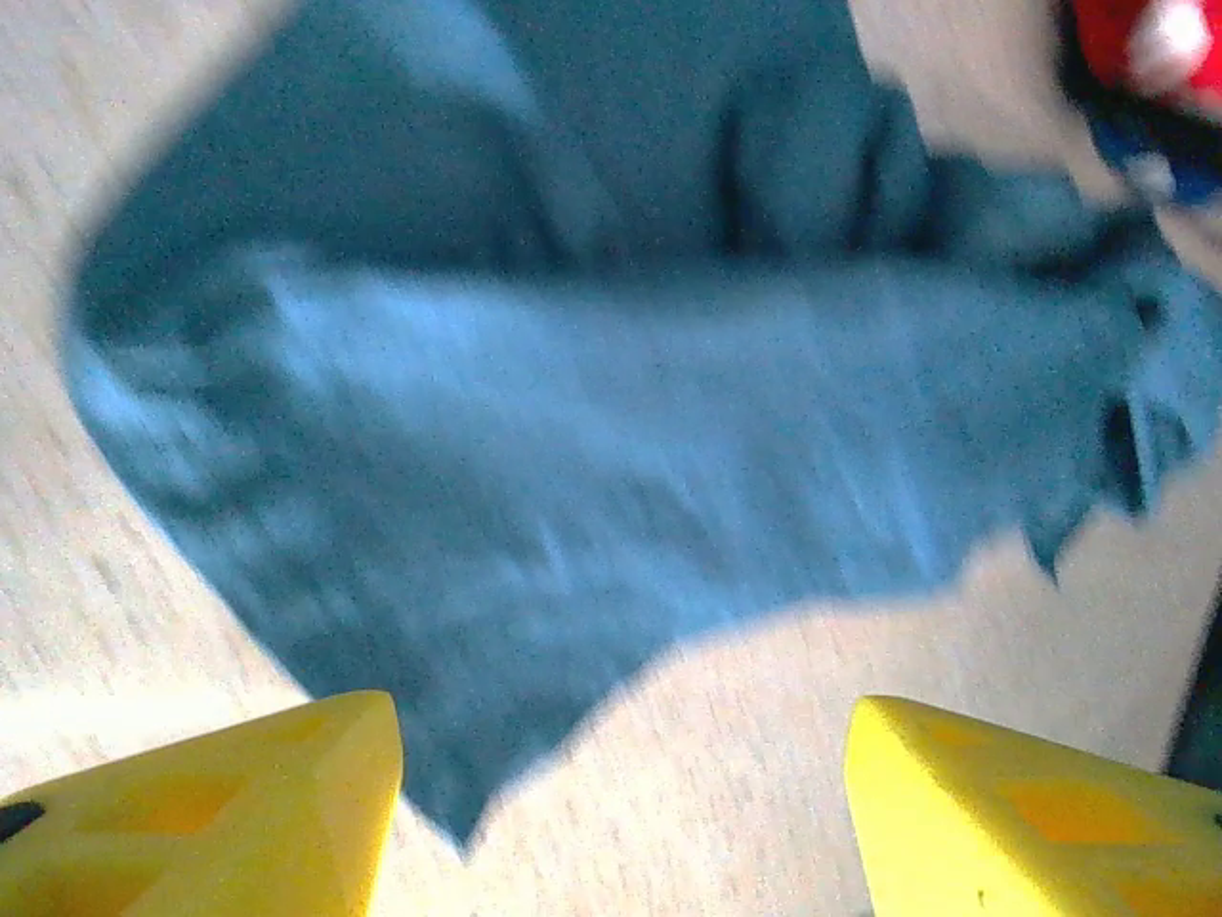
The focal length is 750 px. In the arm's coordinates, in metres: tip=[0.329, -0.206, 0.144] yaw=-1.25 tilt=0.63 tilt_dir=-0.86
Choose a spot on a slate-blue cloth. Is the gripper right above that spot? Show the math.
Slate-blue cloth: pixel (527, 342)
Spot straight below the gripper: (350, 487)
Error right in the picture ≈ 0.042 m
Error up in the picture ≈ 0.038 m
Picture right, in the arm's axes = (cos(yaw), sin(yaw)) = (cos(-1.25), sin(-1.25)) = (0.315, -0.949)
Picture up, in the arm's axes = (-sin(yaw), cos(yaw)) = (0.949, 0.315)
Move = error right × picture right + error up × picture up = 0.042 × (0.315, -0.949) + 0.038 × (0.949, 0.315) = (0.049, -0.028) m
Goal = tip + move = (0.329, -0.206) + (0.049, -0.028) = (0.378, -0.234) m
Length of the move = √(0.049² + (-0.028)²) = 0.056 m
Lined up (within 0.02 m)? 0.056 ≥ 0.02, so no
